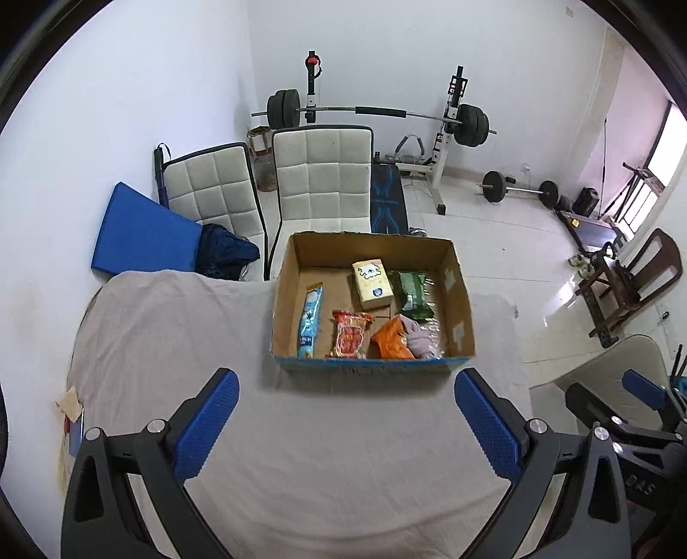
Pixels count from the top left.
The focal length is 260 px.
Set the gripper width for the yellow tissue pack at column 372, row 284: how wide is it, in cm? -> Just about 6.4 cm.
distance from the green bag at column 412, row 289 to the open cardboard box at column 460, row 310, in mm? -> Estimated: 98 mm.
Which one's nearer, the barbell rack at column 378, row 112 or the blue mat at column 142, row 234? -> It looks like the blue mat is nearer.
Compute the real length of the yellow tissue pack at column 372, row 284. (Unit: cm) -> Estimated 9.8 cm.
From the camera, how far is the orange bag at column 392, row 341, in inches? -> 16.9 in or so.
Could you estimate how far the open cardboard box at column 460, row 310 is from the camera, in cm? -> The camera is 43.9 cm from the open cardboard box at column 460, row 310.
